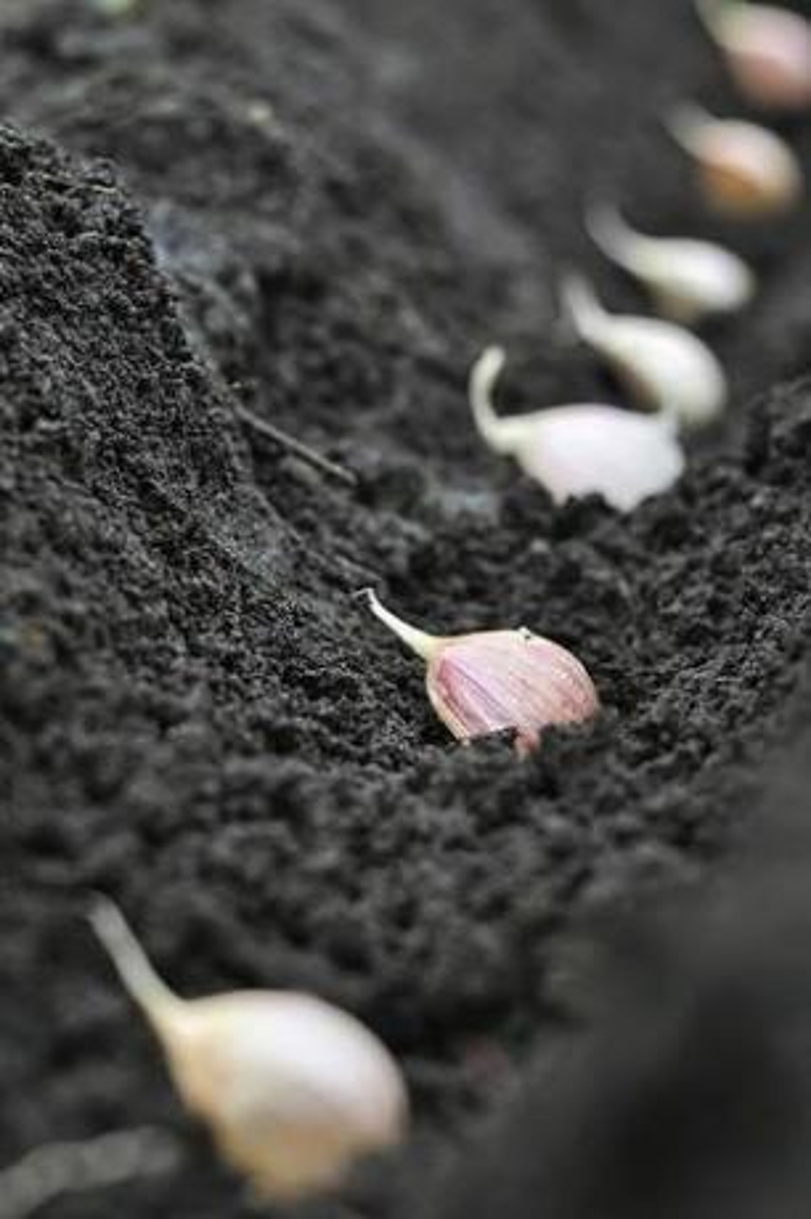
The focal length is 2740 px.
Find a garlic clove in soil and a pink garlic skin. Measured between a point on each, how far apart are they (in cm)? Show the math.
Garlic clove in soil: at (269, 1074), depth ≈ 31.1 cm
Pink garlic skin: at (507, 687), depth ≈ 39.0 cm
Difference in the image plane ≈ 5.1 cm
Depth difference = 39.0 - 31.1 = 7.9 cm
Straight-line distance = √(difference in the image plane² + depth difference²) = √(5.1² + 7.9²) = 9.4 cm
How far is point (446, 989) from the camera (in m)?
0.325
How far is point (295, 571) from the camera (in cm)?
41.7
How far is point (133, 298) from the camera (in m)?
0.408
